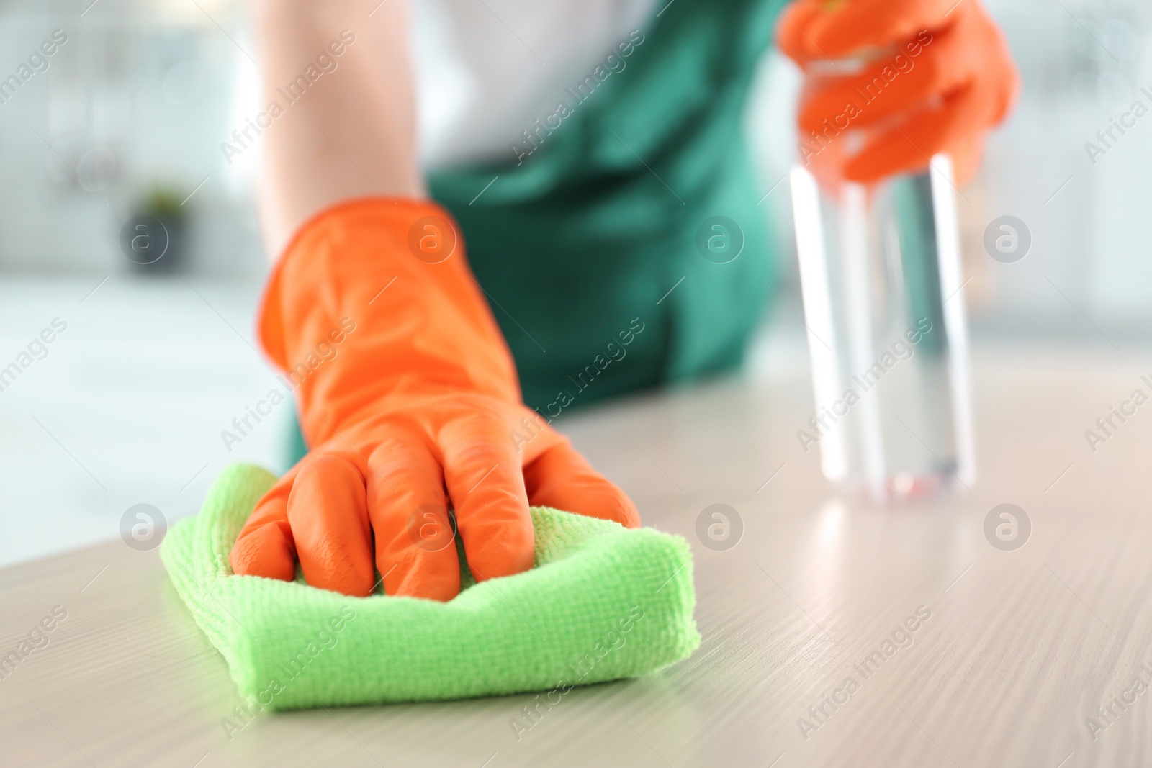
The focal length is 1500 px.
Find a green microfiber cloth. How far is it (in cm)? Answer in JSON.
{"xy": [428, 639], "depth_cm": 48.8}
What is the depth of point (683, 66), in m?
1.021
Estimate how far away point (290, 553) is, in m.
0.544
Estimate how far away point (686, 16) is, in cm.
101.4
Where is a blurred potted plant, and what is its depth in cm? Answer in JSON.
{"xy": [171, 226], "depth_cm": 254.6}
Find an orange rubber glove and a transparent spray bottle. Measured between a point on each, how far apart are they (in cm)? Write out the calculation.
Orange rubber glove: pixel (403, 416), depth ≈ 60.8 cm
Transparent spray bottle: pixel (884, 330), depth ≈ 73.1 cm
Offset in the image plane ≈ 22.4 cm
Depth offset = 73.1 - 60.8 = 12.3 cm
Straight-line distance = √(offset in the image plane² + depth offset²) = √(22.4² + 12.3²) = 25.6 cm
